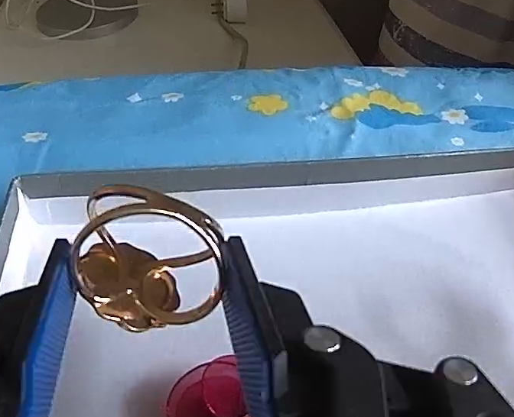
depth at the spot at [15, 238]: 170 mm
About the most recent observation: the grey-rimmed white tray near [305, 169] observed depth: 203 mm
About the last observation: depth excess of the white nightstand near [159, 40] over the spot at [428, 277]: 360 mm
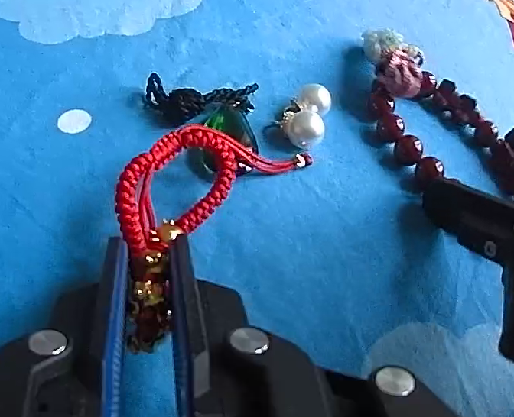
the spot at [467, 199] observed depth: 144 mm
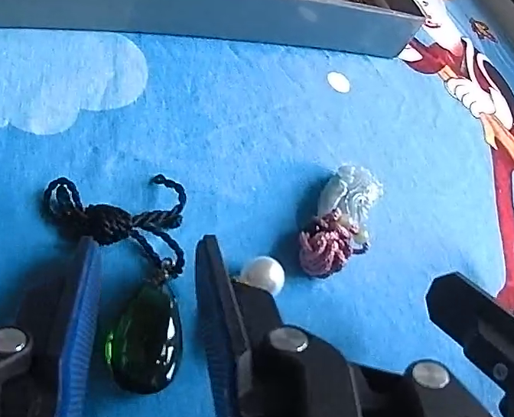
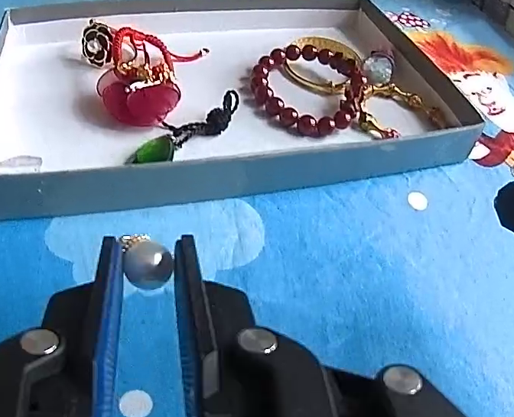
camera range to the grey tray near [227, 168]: 219 mm
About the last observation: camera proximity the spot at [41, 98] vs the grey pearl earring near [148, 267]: The grey pearl earring near [148, 267]
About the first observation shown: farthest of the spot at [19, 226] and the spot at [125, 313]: The spot at [19, 226]
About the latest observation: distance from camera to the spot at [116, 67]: 250 mm
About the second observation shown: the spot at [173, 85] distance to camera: 178 mm
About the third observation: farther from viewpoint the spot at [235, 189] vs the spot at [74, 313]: The spot at [235, 189]
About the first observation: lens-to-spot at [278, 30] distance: 602 mm
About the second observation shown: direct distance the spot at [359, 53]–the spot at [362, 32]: 18 mm
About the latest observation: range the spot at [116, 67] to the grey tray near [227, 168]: 95 mm
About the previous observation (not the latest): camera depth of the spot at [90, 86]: 154 mm
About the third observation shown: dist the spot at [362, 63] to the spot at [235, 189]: 121 mm
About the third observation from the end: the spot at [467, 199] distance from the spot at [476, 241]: 15 mm
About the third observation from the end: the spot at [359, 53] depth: 211 mm
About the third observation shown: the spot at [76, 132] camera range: 143 mm
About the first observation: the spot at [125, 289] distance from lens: 114 mm
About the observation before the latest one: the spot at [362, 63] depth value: 238 mm
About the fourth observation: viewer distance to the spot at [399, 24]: 412 mm
